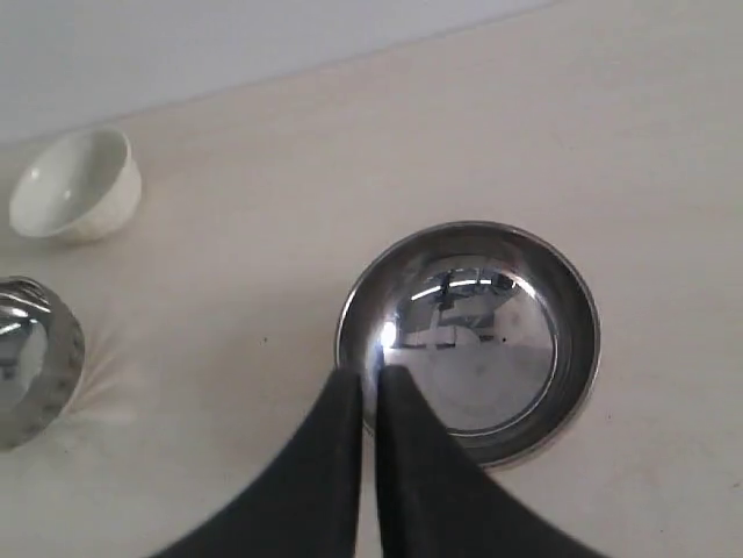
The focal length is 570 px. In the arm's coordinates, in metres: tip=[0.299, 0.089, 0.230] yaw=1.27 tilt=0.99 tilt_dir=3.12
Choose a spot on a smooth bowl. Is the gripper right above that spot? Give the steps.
Smooth bowl: at (488, 337)
Where the gripper would land: (528, 542)
Error right in the image ≈ -0.003 m
Error up in the image ≈ 0.106 m
Image right, in the arm's axes = (cos(yaw), sin(yaw)) = (cos(1.27), sin(1.27)) = (0.296, 0.955)
Image up, in the arm's axes = (-sin(yaw), cos(yaw)) = (-0.955, 0.296)
Move = error right × image right + error up × image up = -0.003 × (0.296, 0.955) + 0.106 × (-0.955, 0.296) = (-0.102, 0.029) m
Goal = tip + move = (0.299, 0.089) + (-0.102, 0.029) = (0.197, 0.118) m
Length of the move = √((-0.102)² + 0.029²) = 0.106 m
Lined up (within 0.02 m)? 0.106 ≥ 0.02, so no
